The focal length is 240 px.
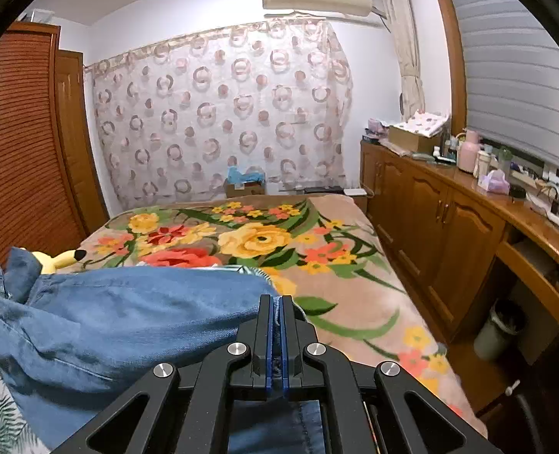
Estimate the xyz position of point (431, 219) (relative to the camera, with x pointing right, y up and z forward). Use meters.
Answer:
(0.830, 0.051, 1.112)

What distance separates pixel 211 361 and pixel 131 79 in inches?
89.38

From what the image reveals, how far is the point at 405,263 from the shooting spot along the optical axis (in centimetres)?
140.5

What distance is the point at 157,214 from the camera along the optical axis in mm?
1253

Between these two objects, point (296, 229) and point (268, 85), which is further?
point (268, 85)

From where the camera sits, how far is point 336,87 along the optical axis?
5.557 feet

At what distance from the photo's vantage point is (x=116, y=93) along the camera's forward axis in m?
1.473

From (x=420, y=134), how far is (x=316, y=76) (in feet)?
3.092

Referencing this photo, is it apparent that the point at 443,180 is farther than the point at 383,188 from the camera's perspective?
No

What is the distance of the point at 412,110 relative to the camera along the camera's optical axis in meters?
1.475

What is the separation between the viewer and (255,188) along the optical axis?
177.9 centimetres

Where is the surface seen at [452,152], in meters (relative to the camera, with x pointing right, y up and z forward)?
(1.115, 0.503, 1.189)

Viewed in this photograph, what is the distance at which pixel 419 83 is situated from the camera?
4.523 ft

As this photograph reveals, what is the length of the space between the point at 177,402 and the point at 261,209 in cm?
118.8

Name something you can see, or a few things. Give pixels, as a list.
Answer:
- bin (499, 330)
- louvred wardrobe (11, 164)

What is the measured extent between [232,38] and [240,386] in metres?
2.111

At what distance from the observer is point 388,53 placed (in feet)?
5.033

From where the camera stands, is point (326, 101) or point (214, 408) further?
point (326, 101)
